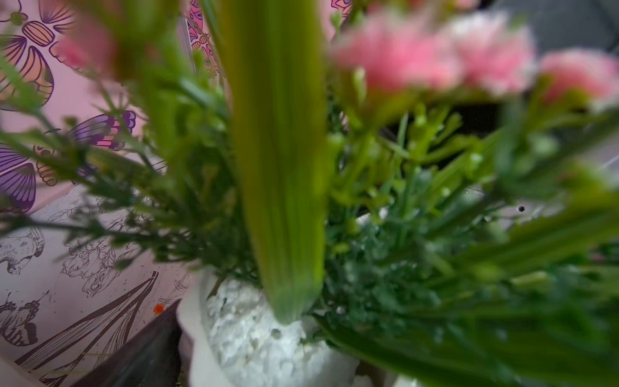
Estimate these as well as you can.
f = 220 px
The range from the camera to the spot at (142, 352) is 6.6cm.
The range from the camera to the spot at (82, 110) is 46.4cm.
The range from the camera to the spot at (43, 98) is 40.1cm.
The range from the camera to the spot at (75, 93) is 44.4cm.
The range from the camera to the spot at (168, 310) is 8.4cm.
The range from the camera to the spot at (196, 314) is 7.7cm.
